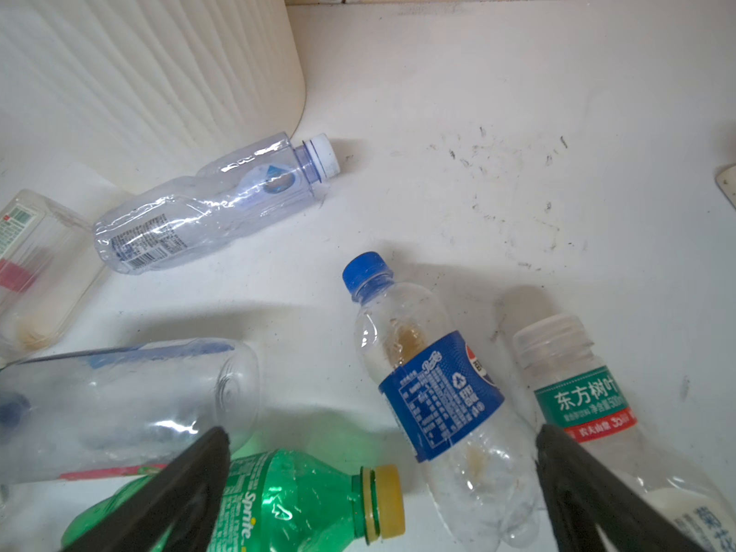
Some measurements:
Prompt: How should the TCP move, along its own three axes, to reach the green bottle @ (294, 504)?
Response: Left by 4.3 cm, down by 7.6 cm and forward by 2.5 cm.

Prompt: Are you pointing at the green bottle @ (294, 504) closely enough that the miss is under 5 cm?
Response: Nope.

